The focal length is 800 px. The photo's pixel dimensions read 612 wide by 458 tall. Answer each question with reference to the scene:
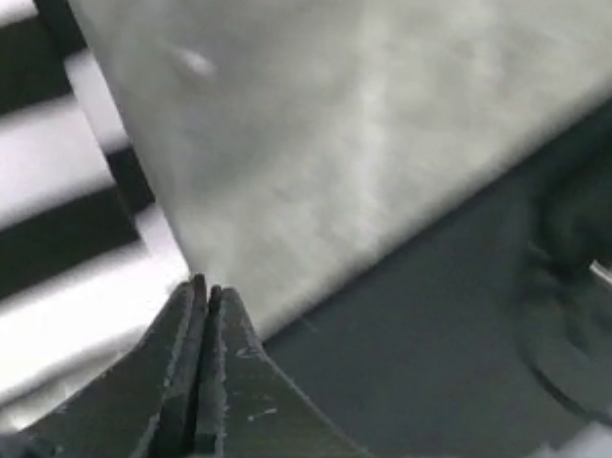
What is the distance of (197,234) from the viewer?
0.616ft

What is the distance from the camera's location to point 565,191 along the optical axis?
0.238 metres

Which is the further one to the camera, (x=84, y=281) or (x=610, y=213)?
(x=610, y=213)

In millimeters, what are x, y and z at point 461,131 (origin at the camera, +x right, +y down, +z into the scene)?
(41, -26, 216)

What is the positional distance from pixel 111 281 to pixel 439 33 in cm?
9.9

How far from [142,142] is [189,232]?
2.6 centimetres

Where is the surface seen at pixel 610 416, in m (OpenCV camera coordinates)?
(0.113, 0.069, 0.308)

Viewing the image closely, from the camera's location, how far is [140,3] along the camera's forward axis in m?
0.159

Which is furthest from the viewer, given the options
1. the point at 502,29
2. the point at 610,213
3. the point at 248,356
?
the point at 610,213

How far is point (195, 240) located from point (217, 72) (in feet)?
0.132

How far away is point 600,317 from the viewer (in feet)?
0.876

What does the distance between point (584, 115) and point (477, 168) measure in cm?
3.9

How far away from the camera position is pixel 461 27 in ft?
0.663

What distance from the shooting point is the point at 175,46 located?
6.53 inches

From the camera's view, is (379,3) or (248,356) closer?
(248,356)

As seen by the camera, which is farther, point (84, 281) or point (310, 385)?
point (310, 385)

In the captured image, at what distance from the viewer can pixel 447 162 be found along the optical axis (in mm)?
218

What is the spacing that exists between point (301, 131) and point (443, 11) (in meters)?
0.046

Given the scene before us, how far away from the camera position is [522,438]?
0.933ft

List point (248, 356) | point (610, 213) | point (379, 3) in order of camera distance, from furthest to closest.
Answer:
point (610, 213)
point (379, 3)
point (248, 356)

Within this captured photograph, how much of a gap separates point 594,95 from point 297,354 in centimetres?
11.4

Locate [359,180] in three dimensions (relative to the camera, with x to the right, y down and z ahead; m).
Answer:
(0.013, -0.012, 0.205)

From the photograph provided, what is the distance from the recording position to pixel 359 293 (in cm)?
21.9
